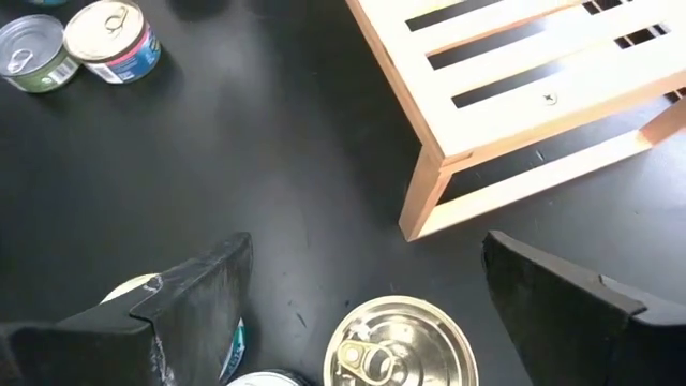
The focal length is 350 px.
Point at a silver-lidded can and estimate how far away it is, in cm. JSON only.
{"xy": [399, 344], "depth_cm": 19.7}
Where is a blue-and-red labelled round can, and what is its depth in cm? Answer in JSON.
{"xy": [110, 39], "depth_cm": 37.0}
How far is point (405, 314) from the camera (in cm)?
20.2
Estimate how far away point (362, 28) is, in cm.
19.4
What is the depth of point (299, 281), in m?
0.297
